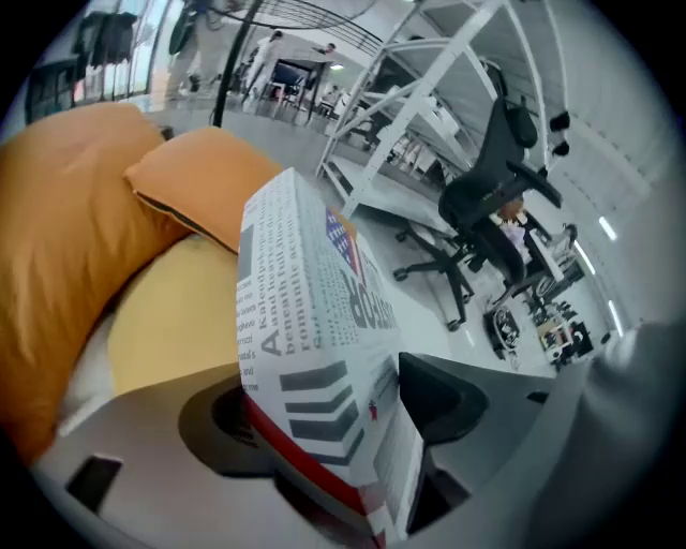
So how far away from us is point x=224, y=168 in this picture?
(A) 6.0 inches (B) 10.9 inches (C) 20.0 inches
(A)
the depth at point x=491, y=260?
(A) 4.2 inches (B) 20.7 inches (C) 7.1 inches (D) 12.2 inches
(B)
Could you estimate how far point x=414, y=257 is from the camera?
(A) 38.9 inches (B) 248.2 inches (C) 133.9 inches (D) 72.2 inches
(A)
Less than 20 inches between the lens and point x=363, y=181?
(A) Yes (B) No
(B)
Let me know whether point x=327, y=198 is farther from the camera than 67 inches.
(A) No (B) Yes
(A)
What's the distance from my viewpoint to point x=404, y=251?
(A) 62.6 inches (B) 101.7 inches (C) 38.6 inches
(C)
